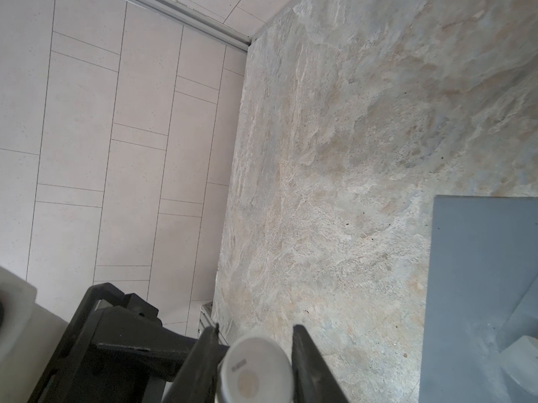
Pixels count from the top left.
How far does the arm still need to advance before the fingertips are even with the small white block at pixel [528, 363]? No need to be exact. Use a full sentence. Answer: To be level with the small white block at pixel [528, 363], the gripper must still advance 41 millimeters.
quick check: the small white block at pixel [528, 363] left or right of the tool tip
Use a full sentence. Answer: To reach the small white block at pixel [528, 363], the hand has to go right.
Up or down, in the image from the gripper's camera, to point the fingers at the small white block at pixel [528, 363]? Use a full sentence. Answer: To be aimed dead at the small white block at pixel [528, 363], I should move in my camera view down.
